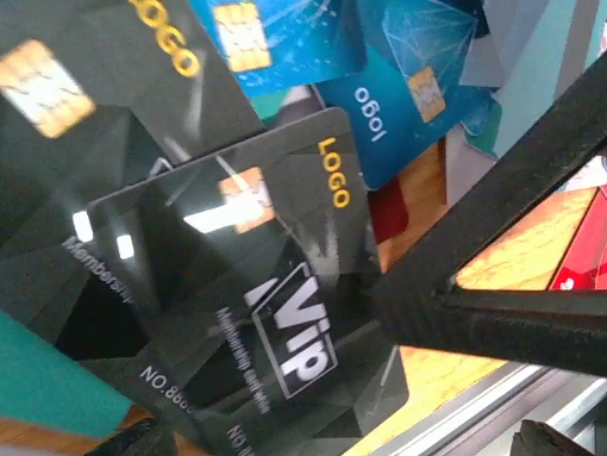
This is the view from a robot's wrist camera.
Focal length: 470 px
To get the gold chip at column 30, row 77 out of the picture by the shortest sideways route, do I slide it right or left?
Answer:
left
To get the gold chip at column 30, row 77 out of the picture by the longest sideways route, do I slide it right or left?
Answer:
right
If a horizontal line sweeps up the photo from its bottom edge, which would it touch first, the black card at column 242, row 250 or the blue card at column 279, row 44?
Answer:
the black card
